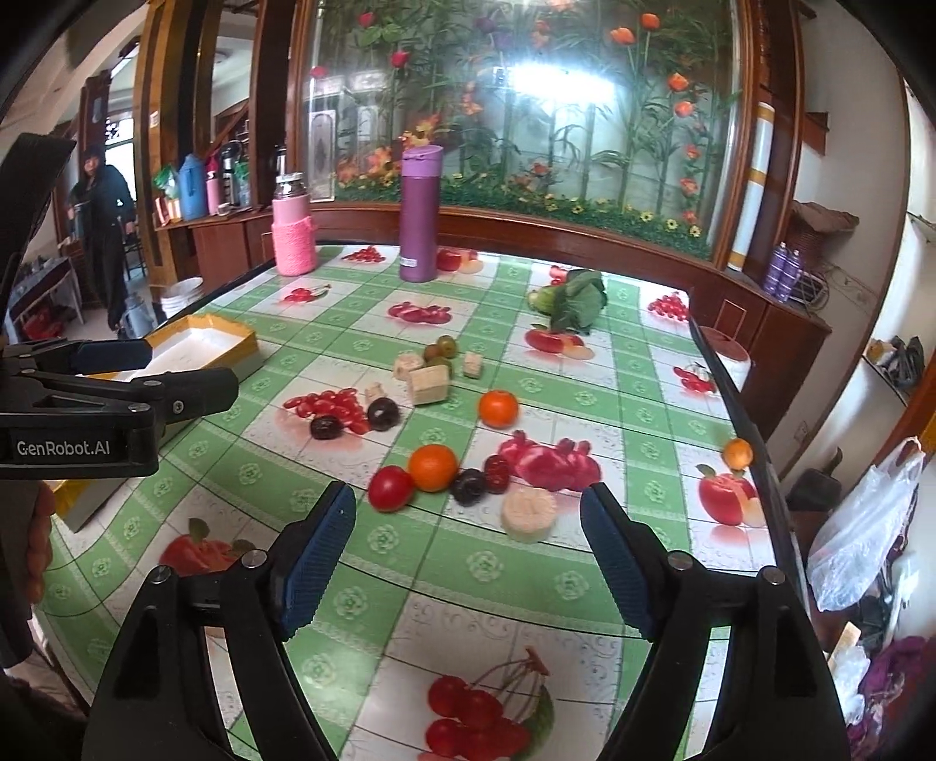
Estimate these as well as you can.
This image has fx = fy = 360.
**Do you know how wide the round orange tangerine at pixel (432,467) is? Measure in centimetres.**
Around 3.5 cm, I'd say.

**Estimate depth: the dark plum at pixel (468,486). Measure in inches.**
Maybe 9.4 in.

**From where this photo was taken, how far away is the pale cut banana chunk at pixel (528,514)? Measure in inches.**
Close to 8.5 in.

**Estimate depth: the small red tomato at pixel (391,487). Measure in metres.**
Close to 0.226 m.

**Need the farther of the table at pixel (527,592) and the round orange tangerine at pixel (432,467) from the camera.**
That would be the round orange tangerine.

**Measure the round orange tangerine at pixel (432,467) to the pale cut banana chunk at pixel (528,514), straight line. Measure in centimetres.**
The distance is about 7.2 cm.

